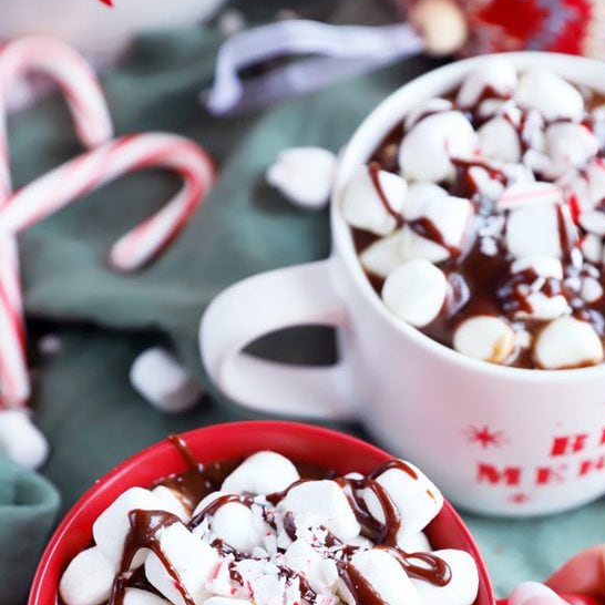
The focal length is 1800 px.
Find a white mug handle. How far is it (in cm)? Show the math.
Location: (264, 318)
Edge pixels: (248, 277), (310, 418)
Apparent size = √((310 - 248)² + (418 - 277)²) = 154 px
True size ≈ 4.0 cm
Distance = focal length × true size / apparent size = 1800 × 4.0 / 154 = 46.8 cm
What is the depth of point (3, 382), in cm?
51.4
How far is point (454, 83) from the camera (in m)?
0.491
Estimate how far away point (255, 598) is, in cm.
38.3
